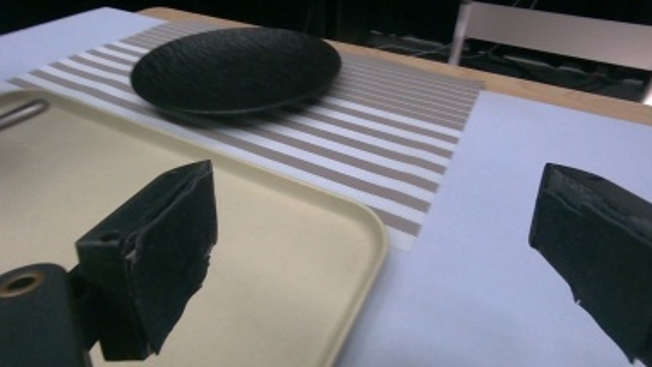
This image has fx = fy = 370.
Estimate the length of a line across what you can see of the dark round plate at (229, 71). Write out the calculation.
True size ≈ 20.2 cm
Edges: (131, 79), (339, 64)
Size in pixels = √((339 − 131)² + (79 − 64)²) = 209 px
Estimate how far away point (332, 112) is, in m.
0.350
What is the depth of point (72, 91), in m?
0.373
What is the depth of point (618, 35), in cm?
137.5
